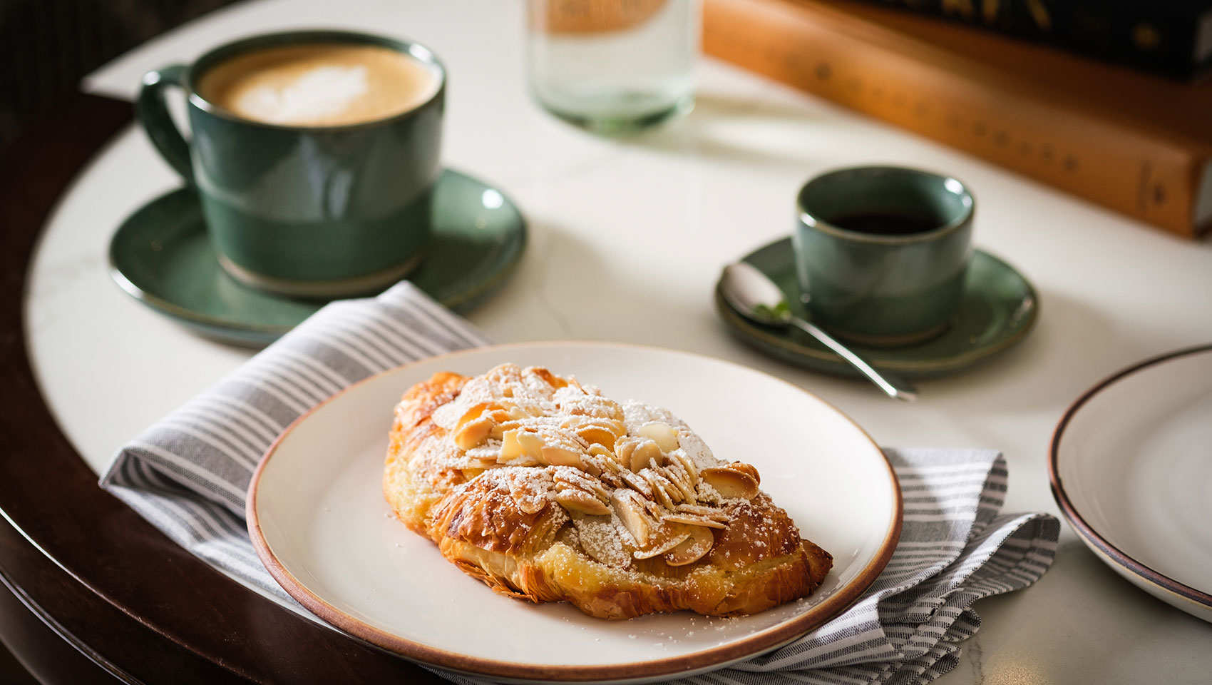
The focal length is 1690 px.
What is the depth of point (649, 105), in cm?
86.4
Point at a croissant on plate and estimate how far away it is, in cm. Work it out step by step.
Position in the image: (587, 499)
Opposite edges: (391, 437), (823, 575)
Apparent size = √((823 - 391)² + (575 - 437)²) = 454 px
Actual size ≈ 13.5 cm
Distance from the camera = focal length · actual size / apparent size = 1690 · 13.5 / 454 = 50.3 cm
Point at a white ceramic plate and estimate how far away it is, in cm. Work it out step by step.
Position in the image: (559, 639)
Opposite edges: (254, 542), (898, 499)
Apparent size = √((898 - 254)² + (542 - 499)²) = 645 px
Actual size ≈ 20.0 cm
Distance from the camera = focal length · actual size / apparent size = 1690 · 20.0 / 645 = 52.4 cm
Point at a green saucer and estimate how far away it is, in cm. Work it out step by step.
Position in the image: (258, 315)
Opposite edges: (117, 279), (524, 242)
Apparent size = √((524 - 117)² + (279 - 242)²) = 409 px
Actual size ≈ 17.1 cm
Distance from the camera = focal length · actual size / apparent size = 1690 · 17.1 / 409 = 70.7 cm
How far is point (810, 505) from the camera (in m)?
0.533
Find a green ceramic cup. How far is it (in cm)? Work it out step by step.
Position in the image: (306, 178)
Opposite edges: (138, 115), (429, 227)
Apparent size = √((429 - 138)² + (227 - 115)²) = 312 px
Actual size ≈ 12.4 cm
Distance from the camera = focal length · actual size / apparent size = 1690 · 12.4 / 312 = 67.2 cm
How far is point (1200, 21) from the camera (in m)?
0.767
